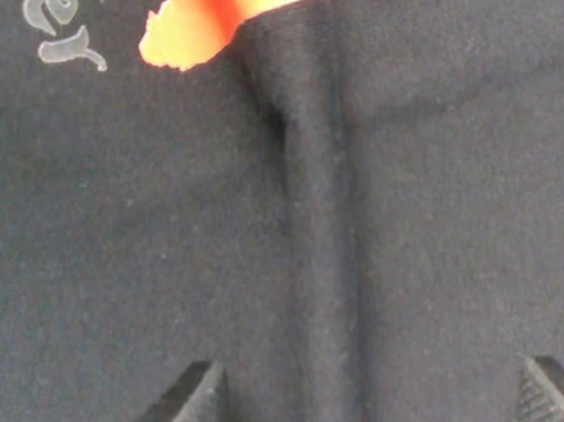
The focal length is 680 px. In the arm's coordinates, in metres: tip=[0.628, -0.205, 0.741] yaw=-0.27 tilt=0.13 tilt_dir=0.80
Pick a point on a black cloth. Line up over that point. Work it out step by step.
Black cloth: pixel (529, 68)
Where the gripper would land: (367, 323)
Error right in the picture ≈ 0.032 m
Error up in the picture ≈ 0.050 m
Picture right, in the arm's axes = (cos(yaw), sin(yaw)) = (cos(-0.27), sin(-0.27)) = (0.964, -0.267)
Picture up, in the arm's axes = (-sin(yaw), cos(yaw)) = (0.267, 0.964)
Move = error right * picture right + error up * picture up = 0.032 * (0.964, -0.267) + 0.050 * (0.267, 0.964) = (0.044, 0.040) m
Goal = tip + move = (0.628, -0.205) + (0.044, 0.040) = (0.672, -0.165) m
Distance to move = sqrt(0.044^2 + 0.040^2) = 0.059 m
Lined up to begin with (within 0.02 m)? 0.059 >= 0.02, so no
